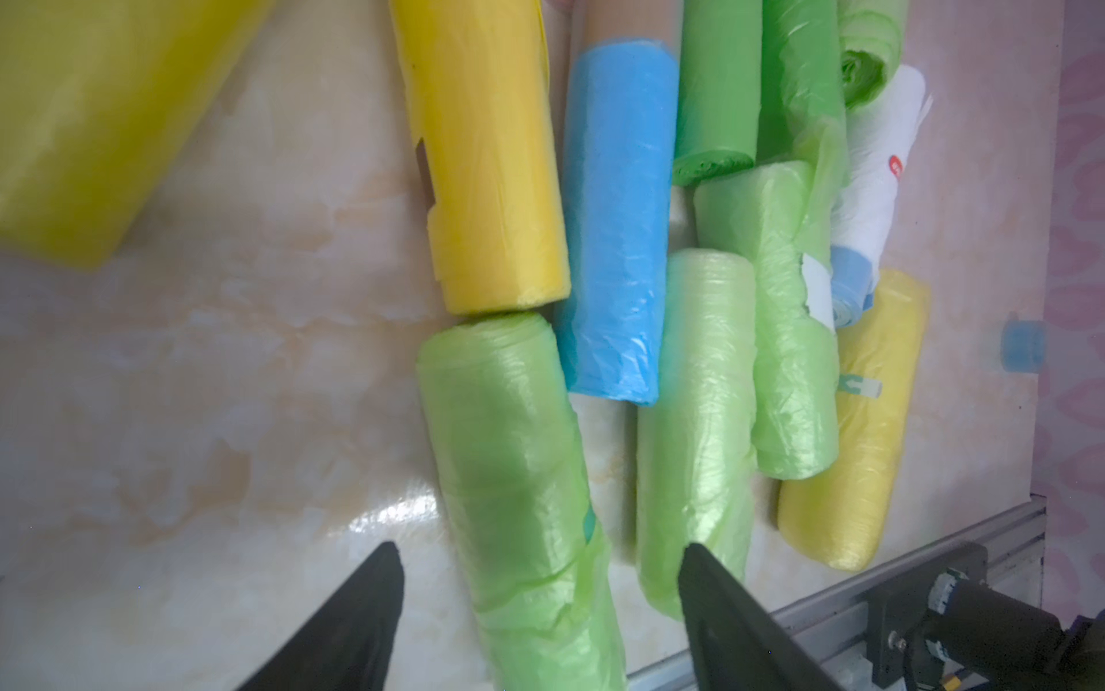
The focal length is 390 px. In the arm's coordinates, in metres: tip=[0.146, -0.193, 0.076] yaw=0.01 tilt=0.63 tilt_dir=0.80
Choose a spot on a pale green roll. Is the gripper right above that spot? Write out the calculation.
Pale green roll: at (509, 431)
Spot straight below the gripper: (499, 515)
Offset right in the picture ≈ 0.002 m
Offset up in the picture ≈ 0.025 m
Picture right, in the arm's axes = (cos(yaw), sin(yaw)) = (cos(0.01), sin(0.01)) = (1.000, 0.010)
Picture up, in the arm's axes = (-sin(yaw), cos(yaw)) = (-0.010, 1.000)
Move = offset right × picture right + offset up × picture up = 0.002 × (1.000, 0.010) + 0.025 × (-0.010, 1.000) = (0.002, 0.025) m
Goal = tip + move = (0.146, -0.193) + (0.002, 0.025) = (0.148, -0.168) m
Length of the move = √(0.002² + 0.025²) = 0.025 m
Lined up (within 0.02 m)? 0.025 ≥ 0.02, so no
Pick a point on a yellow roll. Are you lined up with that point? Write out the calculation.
Yellow roll: at (490, 154)
Spot straight below the gripper: (499, 515)
Offset right in the picture ≈ -0.003 m
Offset up in the picture ≈ 0.102 m
Picture right, in the arm's axes = (cos(yaw), sin(yaw)) = (cos(0.01), sin(0.01)) = (1.000, 0.010)
Picture up, in the arm's axes = (-sin(yaw), cos(yaw)) = (-0.010, 1.000)
Move = offset right × picture right + offset up × picture up = -0.003 × (1.000, 0.010) + 0.102 × (-0.010, 1.000) = (-0.004, 0.102) m
Goal = tip + move = (0.146, -0.193) + (-0.004, 0.102) = (0.142, -0.091) m
Length of the move = √((-0.004)² + 0.102²) = 0.102 m
Lined up (within 0.02 m)? 0.102 ≥ 0.02, so no
